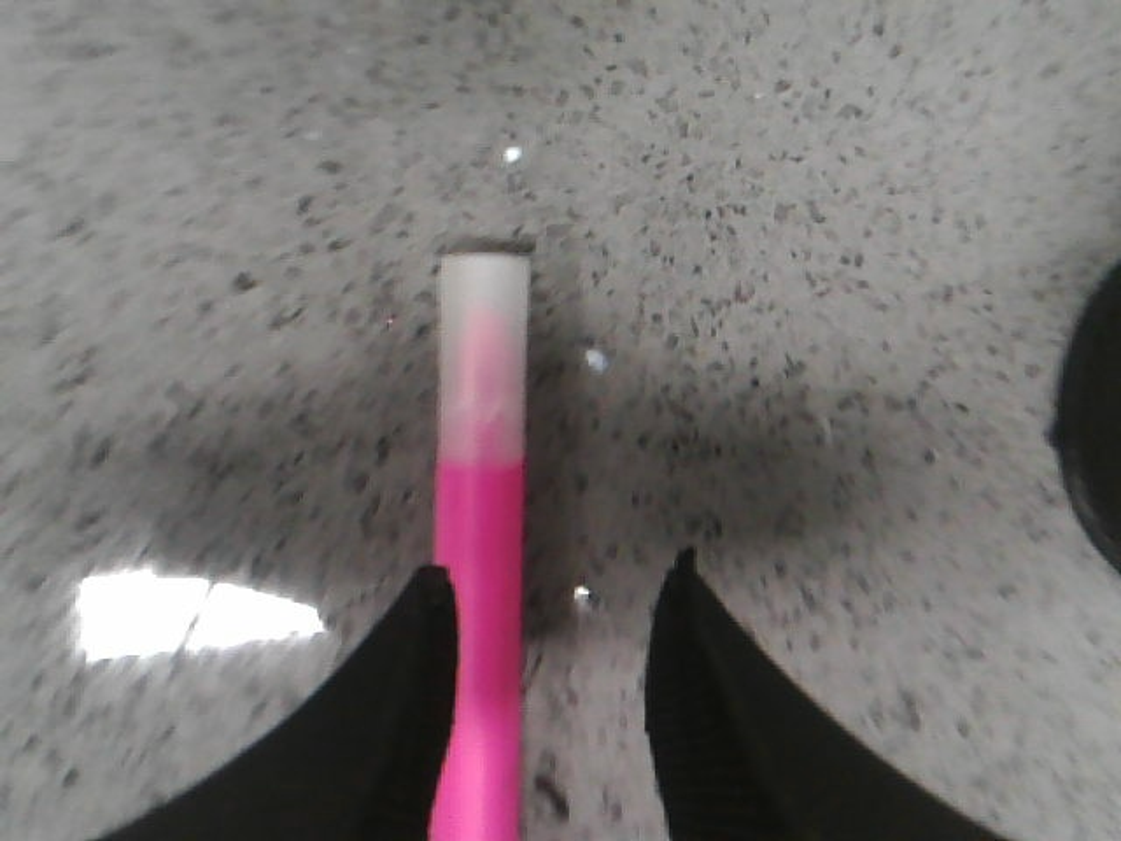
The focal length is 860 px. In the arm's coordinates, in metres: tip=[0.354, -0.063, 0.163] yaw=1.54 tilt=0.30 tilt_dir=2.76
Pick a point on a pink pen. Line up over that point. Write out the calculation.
Pink pen: at (484, 288)
Where the gripper would land: (532, 557)
Error right in the picture ≈ -0.009 m
Error up in the picture ≈ 0.047 m
Picture right, in the arm's axes = (cos(yaw), sin(yaw)) = (cos(1.54), sin(1.54)) = (0.031, 1.000)
Picture up, in the arm's axes = (-sin(yaw), cos(yaw)) = (-1.000, 0.031)
Move = error right × picture right + error up × picture up = -0.009 × (0.031, 1.000) + 0.047 × (-1.000, 0.031) = (-0.047, -0.008) m
New position = tip + move = (0.354, -0.063) + (-0.047, -0.008) = (0.307, -0.071) m
Distance to move = √((-0.047)² + (-0.008)²) = 0.048 m
Lined up to begin with (within 0.02 m)? 0.048 ≥ 0.02, so no
